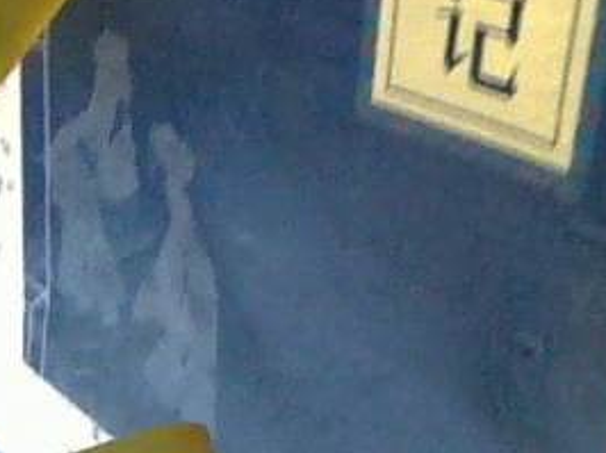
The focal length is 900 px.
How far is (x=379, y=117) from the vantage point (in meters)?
0.114

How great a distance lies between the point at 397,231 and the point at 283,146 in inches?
0.88

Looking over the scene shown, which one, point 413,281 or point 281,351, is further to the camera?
point 281,351

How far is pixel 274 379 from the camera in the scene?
144mm

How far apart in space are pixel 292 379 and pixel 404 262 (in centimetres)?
3.3

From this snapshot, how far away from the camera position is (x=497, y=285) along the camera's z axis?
10.8 cm

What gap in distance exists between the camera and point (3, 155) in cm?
20.3

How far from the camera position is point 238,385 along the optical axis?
150 millimetres

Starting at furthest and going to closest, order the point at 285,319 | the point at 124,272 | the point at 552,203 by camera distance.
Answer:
the point at 124,272
the point at 285,319
the point at 552,203

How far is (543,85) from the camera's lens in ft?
0.312

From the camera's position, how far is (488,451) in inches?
4.61

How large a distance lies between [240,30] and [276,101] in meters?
0.012

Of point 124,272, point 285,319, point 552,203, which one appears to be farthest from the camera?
point 124,272

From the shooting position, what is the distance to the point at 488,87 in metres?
0.100

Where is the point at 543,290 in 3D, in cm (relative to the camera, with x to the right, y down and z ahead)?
(2.8, 0.8, 10.3)

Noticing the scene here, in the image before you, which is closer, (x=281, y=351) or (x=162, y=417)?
(x=281, y=351)

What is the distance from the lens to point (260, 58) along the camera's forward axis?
128 millimetres

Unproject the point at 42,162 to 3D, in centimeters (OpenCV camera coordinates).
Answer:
(-4.9, -1.3, 17.8)

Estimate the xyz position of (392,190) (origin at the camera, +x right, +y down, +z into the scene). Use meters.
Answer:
(0.012, -0.005, 0.116)

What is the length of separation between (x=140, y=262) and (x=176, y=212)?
15mm

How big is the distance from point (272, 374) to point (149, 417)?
3.6cm

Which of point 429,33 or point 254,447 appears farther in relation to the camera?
point 254,447
